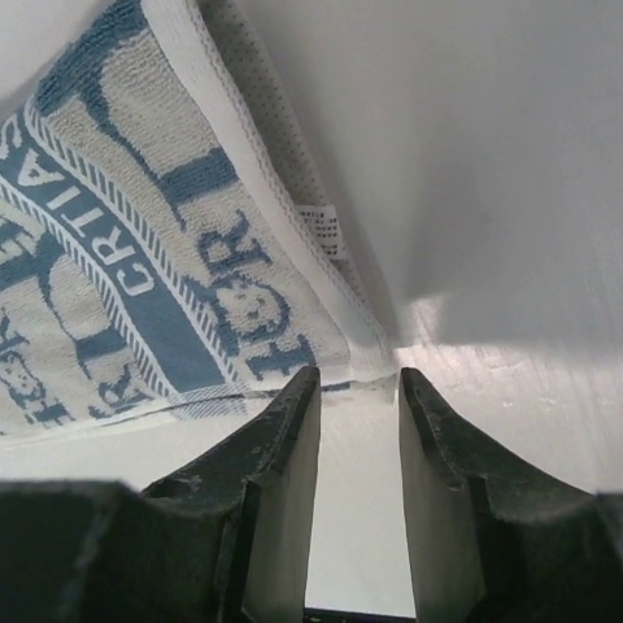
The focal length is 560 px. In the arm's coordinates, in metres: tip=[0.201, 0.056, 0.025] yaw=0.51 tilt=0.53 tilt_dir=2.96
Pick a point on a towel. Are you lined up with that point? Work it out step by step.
Towel: pixel (91, 279)
Spot straight below the gripper: (382, 342)
Offset right in the picture: about -0.108 m
Offset up in the picture: about -0.001 m
Picture right, in the arm's axes = (cos(yaw), sin(yaw)) = (cos(0.51), sin(0.51)) = (0.873, 0.488)
Picture up, in the arm's axes = (-sin(yaw), cos(yaw)) = (-0.488, 0.873)
Move = offset right * picture right + offset up * picture up = -0.108 * (0.873, 0.488) + (-0.001) * (-0.488, 0.873) = (-0.094, -0.054) m
New position = tip + move = (0.201, 0.056) + (-0.094, -0.054) = (0.107, 0.002) m
Distance to move = sqrt((-0.094)^2 + (-0.054)^2) = 0.108 m
Lined up (within 0.02 m)? 0.108 >= 0.02, so no
